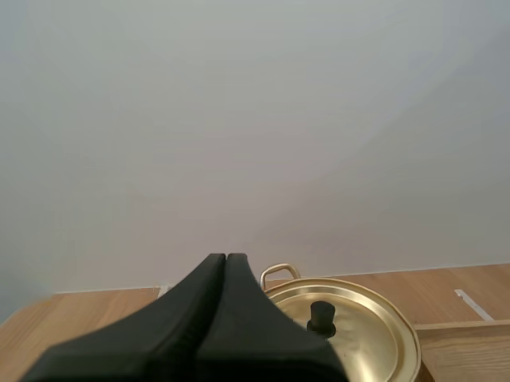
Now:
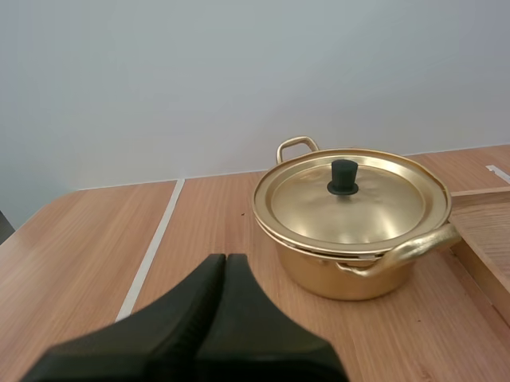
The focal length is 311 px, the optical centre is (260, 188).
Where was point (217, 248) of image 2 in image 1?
out of view
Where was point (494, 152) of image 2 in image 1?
[461, 274]
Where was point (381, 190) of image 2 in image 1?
[357, 332]
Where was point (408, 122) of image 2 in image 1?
[382, 243]
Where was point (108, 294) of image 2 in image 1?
out of view
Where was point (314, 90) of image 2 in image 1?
[296, 212]
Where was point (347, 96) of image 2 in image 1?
[326, 219]
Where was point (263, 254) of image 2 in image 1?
out of view
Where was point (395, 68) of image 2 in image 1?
[368, 198]
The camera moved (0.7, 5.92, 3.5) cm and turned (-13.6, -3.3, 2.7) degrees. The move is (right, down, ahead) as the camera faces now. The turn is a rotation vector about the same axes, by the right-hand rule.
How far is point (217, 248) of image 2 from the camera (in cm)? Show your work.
Same point in image 1: out of view, so can't triangulate
Estimated depth ≈ 35.0 cm
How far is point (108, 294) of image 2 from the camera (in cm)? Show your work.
Same point in image 1: out of view, so can't triangulate
Estimated depth ≈ 31.0 cm
